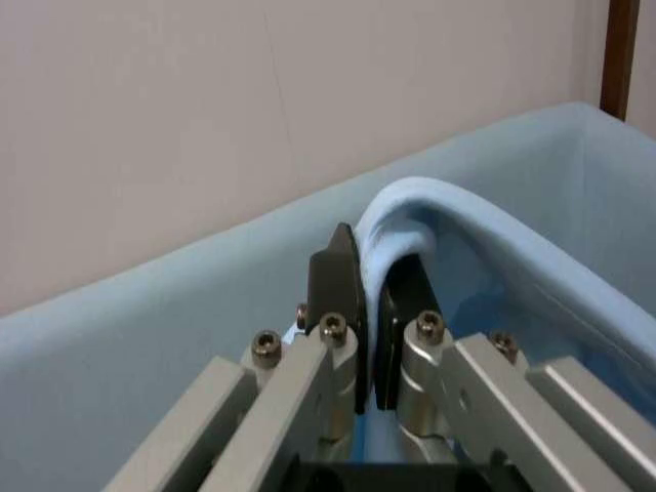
further back: point column 200, row 423 or point column 602, row 41: point column 602, row 41
further back: point column 491, row 369 or point column 160, row 355: point column 160, row 355
further back: point column 137, row 363 or point column 633, row 76: point column 633, row 76
